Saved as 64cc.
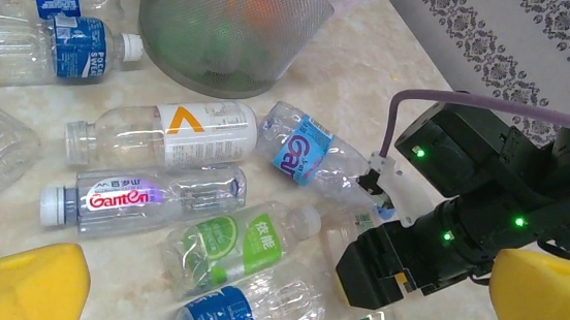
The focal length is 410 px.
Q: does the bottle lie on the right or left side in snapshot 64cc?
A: left
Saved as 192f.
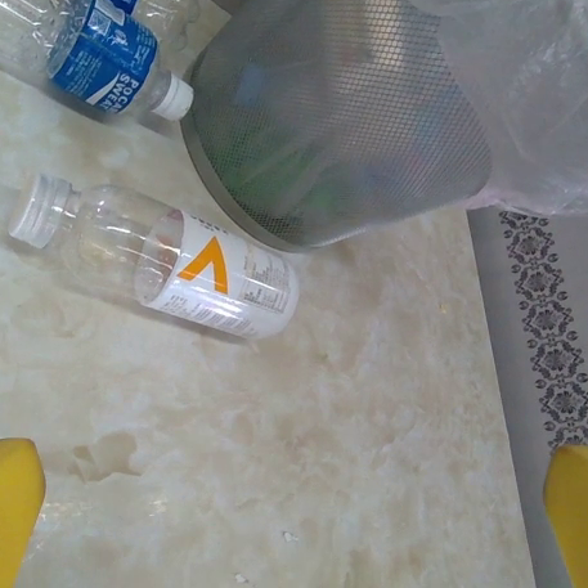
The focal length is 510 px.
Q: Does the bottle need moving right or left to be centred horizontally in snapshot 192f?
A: right
